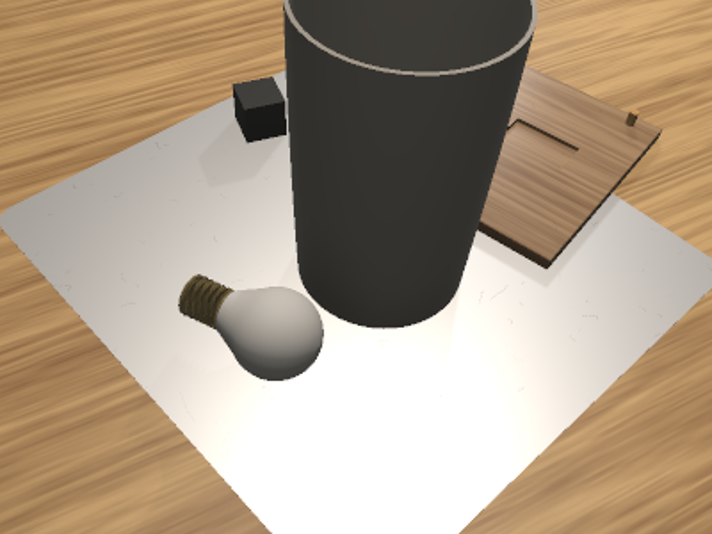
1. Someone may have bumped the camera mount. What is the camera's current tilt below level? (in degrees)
49 degrees
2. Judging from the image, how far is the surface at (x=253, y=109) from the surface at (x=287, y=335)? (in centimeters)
21 centimeters
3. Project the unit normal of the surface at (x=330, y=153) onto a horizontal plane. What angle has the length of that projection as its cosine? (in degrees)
1 degree
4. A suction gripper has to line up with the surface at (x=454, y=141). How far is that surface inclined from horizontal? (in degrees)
89 degrees
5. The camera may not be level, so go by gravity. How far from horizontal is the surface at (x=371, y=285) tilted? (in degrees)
88 degrees
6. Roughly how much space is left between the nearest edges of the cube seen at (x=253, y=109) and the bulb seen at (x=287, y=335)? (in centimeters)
15 centimeters
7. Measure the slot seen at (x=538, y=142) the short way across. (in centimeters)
3 centimeters
